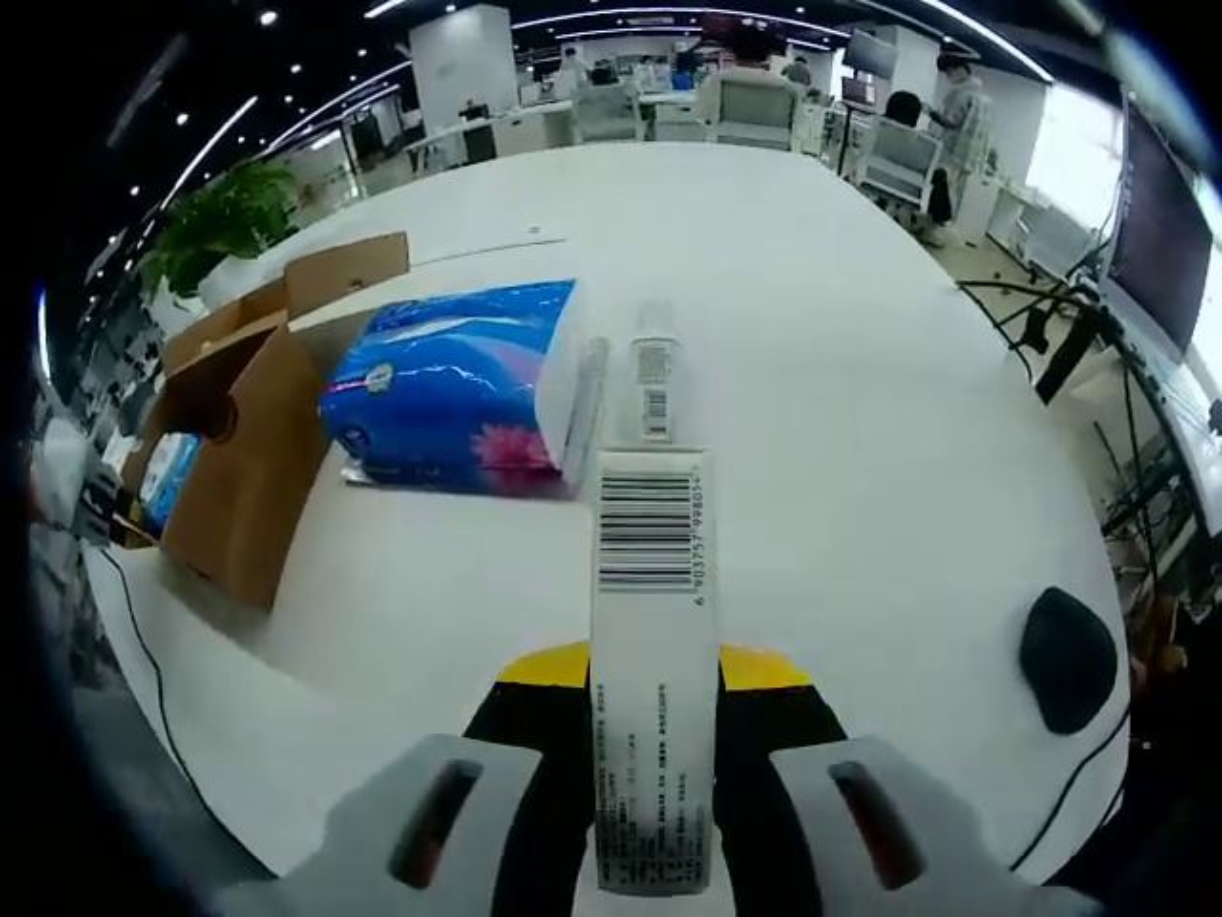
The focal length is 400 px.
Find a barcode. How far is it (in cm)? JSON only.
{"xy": [646, 530], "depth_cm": 8.8}
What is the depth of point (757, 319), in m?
0.265
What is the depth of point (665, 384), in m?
0.182
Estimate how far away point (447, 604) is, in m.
0.160
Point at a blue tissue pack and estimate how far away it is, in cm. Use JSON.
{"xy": [451, 396], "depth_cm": 15.7}
